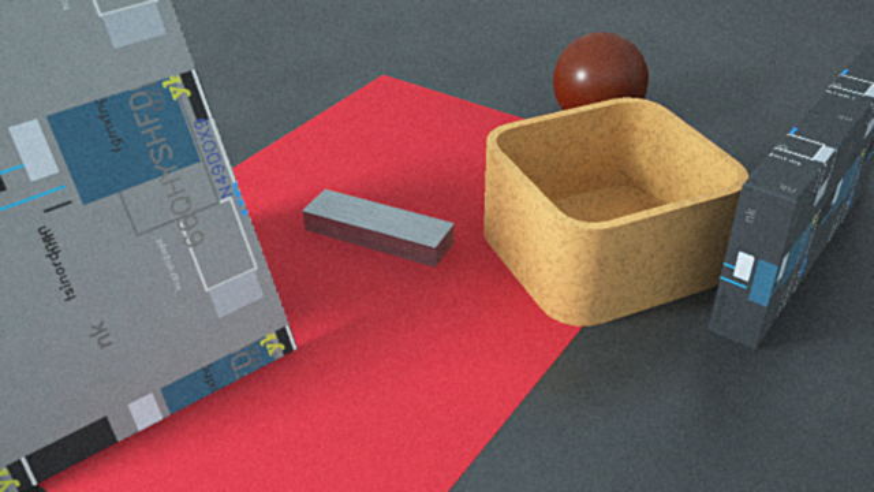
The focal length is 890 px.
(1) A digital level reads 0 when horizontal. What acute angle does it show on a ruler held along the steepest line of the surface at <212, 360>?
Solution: 64°
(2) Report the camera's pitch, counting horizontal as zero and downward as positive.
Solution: 37°
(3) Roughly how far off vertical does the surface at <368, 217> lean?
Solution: 90°
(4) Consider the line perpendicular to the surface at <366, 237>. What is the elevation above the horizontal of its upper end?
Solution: 1°
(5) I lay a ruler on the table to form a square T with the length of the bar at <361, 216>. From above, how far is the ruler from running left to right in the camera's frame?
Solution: 65°
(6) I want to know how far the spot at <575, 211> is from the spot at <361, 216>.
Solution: 4 inches
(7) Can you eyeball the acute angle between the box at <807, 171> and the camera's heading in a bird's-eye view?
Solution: 38°
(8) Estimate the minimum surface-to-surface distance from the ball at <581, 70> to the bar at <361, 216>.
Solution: 5 inches
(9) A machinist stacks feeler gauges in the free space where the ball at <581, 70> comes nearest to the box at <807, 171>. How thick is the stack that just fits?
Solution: 4 inches
